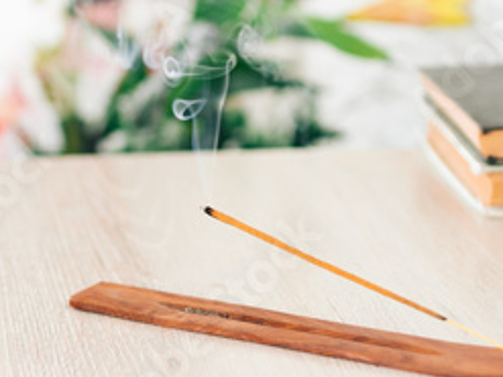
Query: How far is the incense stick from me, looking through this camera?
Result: Approximately 79.9 cm.
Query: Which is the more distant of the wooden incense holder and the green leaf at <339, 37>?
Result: The green leaf.
